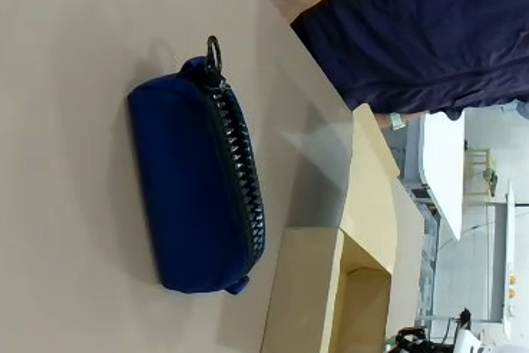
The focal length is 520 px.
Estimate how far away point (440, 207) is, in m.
1.559
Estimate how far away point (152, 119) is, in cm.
45.2
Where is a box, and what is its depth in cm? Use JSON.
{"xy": [333, 273], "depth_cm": 66.0}
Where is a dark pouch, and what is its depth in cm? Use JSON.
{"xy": [194, 148], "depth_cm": 45.1}
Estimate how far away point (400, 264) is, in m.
1.166
